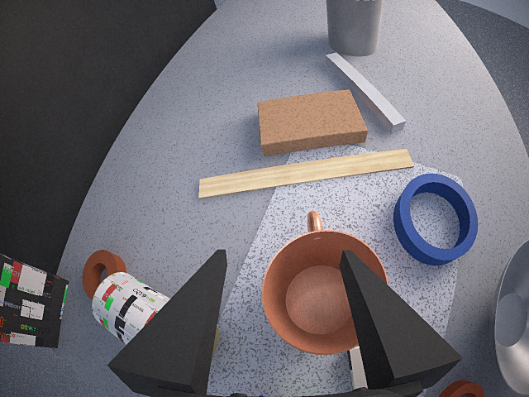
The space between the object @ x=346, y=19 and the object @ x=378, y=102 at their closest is 2.7cm.
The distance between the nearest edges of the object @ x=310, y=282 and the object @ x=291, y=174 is 6.9cm.
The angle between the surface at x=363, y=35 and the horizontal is 89°.
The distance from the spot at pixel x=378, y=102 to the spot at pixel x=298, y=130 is 12.6cm.
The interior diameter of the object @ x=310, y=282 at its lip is 8.4cm.
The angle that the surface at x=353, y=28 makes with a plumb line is 1°.
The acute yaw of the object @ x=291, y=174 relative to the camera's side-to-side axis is 4°.
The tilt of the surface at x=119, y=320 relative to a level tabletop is 10°.
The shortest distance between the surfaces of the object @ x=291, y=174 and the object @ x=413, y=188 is 2.4cm.
